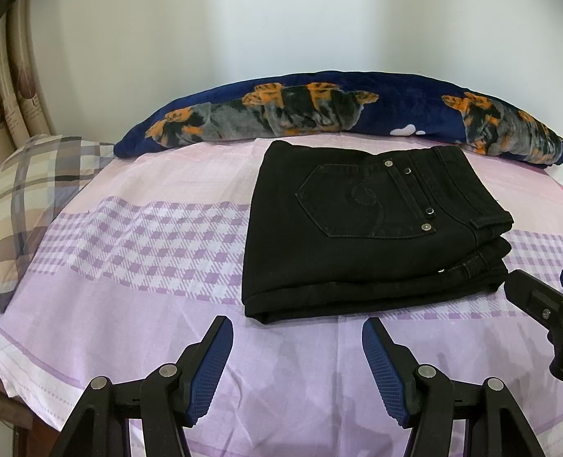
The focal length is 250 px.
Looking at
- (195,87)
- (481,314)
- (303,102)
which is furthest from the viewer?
(195,87)

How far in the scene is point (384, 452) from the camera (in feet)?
0.356

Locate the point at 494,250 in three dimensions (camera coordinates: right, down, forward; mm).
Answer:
(202, 15, 176)

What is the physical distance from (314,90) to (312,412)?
0.459 metres

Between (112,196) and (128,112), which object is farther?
(128,112)

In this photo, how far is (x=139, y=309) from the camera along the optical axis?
209 mm

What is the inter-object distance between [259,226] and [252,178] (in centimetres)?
13.0

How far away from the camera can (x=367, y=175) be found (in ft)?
0.920

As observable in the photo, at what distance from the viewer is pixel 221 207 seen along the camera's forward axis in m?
0.312

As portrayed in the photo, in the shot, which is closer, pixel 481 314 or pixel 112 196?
pixel 481 314

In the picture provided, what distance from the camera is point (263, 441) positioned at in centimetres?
12.4

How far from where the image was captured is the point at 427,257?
0.188m

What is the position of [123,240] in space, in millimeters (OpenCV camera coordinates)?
(-205, 10, 282)

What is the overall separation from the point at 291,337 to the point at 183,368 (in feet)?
0.407

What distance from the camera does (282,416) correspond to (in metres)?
0.138

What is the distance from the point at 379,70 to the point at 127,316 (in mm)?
634

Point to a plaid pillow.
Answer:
(20,198)

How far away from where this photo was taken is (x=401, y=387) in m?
0.060
